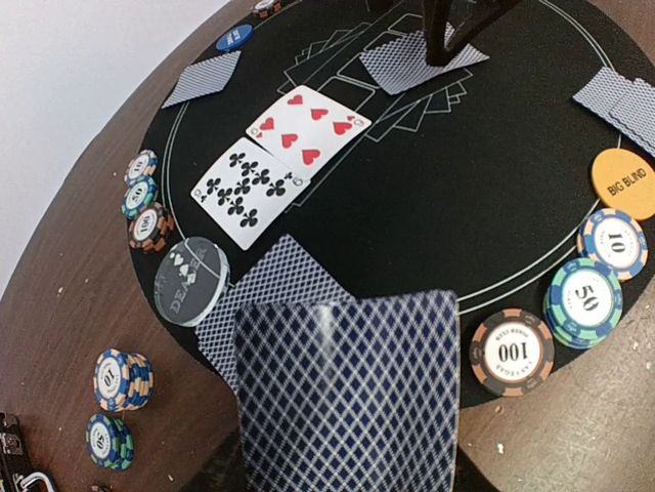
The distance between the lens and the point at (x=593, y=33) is 19.5 cm.
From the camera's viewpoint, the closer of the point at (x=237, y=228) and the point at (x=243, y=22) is the point at (x=237, y=228).
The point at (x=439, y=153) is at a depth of 19.6 cm.
